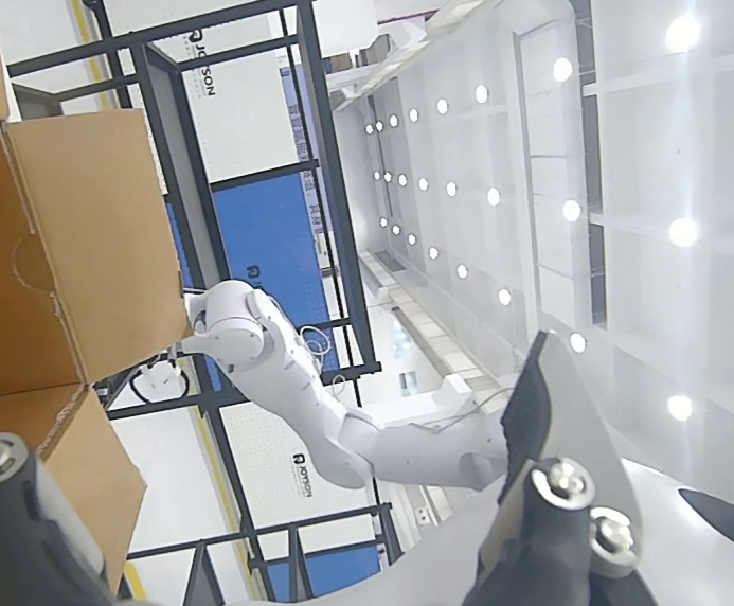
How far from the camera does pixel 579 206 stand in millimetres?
6125

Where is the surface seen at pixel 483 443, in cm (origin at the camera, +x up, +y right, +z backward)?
(-18.2, 15.0, -68.3)

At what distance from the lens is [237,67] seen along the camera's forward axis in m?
2.85

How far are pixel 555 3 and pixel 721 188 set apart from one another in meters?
2.65

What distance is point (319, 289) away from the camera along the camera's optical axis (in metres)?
3.32

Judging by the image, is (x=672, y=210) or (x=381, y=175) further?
(x=381, y=175)

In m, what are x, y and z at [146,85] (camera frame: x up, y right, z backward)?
(0.424, -0.423, -0.933)

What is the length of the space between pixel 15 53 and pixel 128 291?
6.707 ft

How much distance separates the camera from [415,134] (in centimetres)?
765.7

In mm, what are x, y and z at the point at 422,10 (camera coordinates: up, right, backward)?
(3564, 670, -6338)

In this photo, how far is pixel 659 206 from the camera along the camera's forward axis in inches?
212.71

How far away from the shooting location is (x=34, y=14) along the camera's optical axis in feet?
6.58

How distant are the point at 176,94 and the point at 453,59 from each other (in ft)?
22.21

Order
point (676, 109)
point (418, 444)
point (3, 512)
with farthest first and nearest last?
point (676, 109)
point (418, 444)
point (3, 512)

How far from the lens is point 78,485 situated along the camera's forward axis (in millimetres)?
347

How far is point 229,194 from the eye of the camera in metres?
3.03

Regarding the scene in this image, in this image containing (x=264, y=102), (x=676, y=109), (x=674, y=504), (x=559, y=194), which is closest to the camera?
(x=674, y=504)

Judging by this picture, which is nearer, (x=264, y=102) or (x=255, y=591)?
(x=264, y=102)

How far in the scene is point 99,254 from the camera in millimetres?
417

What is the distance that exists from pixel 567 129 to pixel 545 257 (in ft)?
4.92

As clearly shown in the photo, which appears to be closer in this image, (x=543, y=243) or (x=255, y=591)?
(x=255, y=591)

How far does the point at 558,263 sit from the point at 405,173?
8.356ft

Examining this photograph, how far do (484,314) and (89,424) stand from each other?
24.113 feet
